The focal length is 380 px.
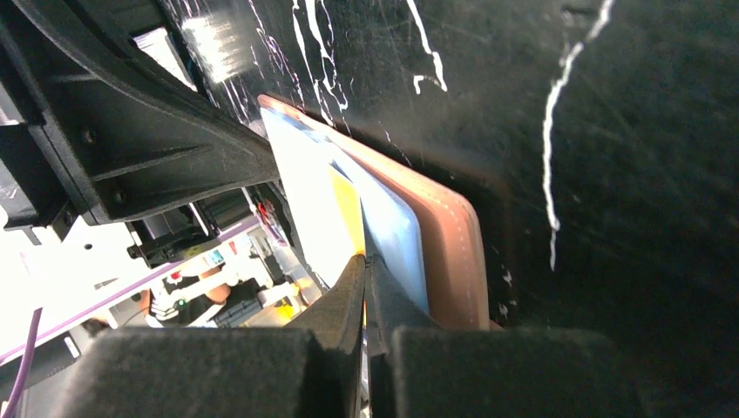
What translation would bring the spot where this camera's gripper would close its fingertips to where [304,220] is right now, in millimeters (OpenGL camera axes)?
(-31, 15, -43)

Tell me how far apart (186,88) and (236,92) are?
9.9 centimetres

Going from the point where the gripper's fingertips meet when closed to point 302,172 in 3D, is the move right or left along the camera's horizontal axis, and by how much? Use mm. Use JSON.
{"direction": "left", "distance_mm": 27}

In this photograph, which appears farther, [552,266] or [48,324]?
[48,324]

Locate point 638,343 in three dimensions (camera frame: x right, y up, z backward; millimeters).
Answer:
(43, -21, -60)

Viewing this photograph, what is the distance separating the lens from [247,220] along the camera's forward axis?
1.514 ft

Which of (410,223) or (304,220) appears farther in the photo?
(304,220)

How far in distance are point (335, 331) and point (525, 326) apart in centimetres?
4.5

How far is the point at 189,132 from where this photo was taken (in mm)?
166

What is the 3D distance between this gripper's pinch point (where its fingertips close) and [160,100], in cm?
10.4

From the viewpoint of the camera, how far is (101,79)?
0.135 metres

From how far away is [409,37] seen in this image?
0.072 m

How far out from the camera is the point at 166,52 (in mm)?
392

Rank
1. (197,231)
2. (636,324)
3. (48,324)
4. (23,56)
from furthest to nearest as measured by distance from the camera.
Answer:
(48,324) > (197,231) > (23,56) > (636,324)

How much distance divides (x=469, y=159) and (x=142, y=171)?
156 mm

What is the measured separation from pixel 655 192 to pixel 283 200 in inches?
13.86

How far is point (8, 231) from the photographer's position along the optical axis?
0.139 meters

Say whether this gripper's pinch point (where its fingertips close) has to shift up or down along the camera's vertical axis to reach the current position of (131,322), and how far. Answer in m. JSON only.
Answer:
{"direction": "down", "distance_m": 0.254}

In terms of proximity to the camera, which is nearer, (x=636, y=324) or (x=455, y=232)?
(x=636, y=324)

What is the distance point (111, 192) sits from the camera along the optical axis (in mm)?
164

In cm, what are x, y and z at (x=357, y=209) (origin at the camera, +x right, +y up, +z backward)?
(-0.4, 0.1, -12.5)

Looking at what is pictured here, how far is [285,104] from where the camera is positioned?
0.169m

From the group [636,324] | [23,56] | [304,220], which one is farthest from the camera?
[304,220]

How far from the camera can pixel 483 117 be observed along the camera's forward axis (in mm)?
66

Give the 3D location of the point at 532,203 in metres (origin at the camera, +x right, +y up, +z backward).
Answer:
(0.028, 0.002, -0.065)

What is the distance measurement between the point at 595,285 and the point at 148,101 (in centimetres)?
16.0
